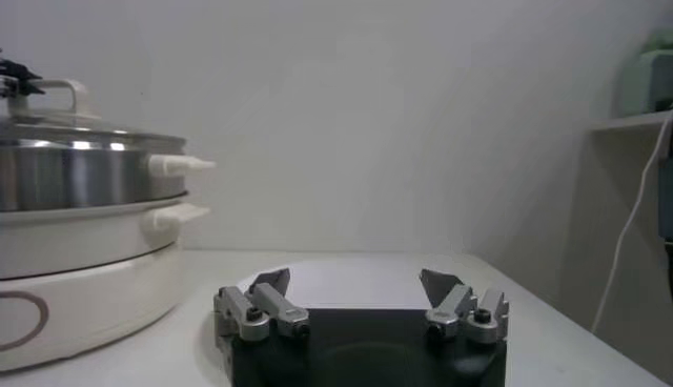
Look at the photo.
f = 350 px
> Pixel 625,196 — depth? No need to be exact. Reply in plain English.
That's 30 in.
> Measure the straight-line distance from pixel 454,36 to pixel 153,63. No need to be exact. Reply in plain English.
Around 24 in.
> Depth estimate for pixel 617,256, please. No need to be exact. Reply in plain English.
About 31 in from the camera.
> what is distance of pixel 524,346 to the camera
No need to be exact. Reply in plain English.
Approximately 15 in.
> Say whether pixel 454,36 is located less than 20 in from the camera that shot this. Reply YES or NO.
NO
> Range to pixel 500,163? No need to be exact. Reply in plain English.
Roughly 29 in from the viewpoint.
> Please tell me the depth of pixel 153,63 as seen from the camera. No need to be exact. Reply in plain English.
I'd estimate 27 in.
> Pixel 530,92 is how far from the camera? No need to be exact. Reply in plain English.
That's 29 in.
